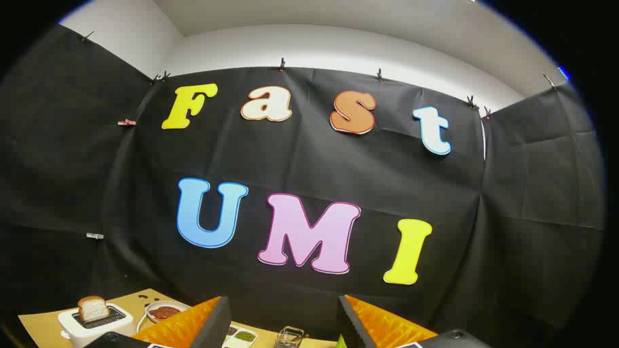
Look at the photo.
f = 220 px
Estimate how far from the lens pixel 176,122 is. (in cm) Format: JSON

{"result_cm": 95.5}

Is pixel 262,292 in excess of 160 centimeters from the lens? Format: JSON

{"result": false}

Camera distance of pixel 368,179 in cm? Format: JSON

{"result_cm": 82.8}

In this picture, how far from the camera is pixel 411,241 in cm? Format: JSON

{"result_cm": 75.8}

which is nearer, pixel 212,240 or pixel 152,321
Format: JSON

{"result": "pixel 152,321"}

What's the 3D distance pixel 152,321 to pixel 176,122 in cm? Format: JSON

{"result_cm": 103.3}

